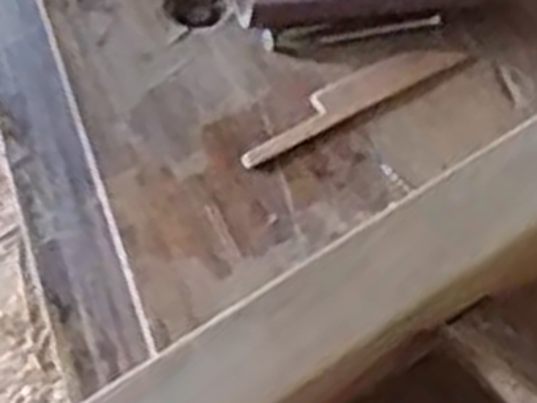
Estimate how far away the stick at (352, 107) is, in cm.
46.0
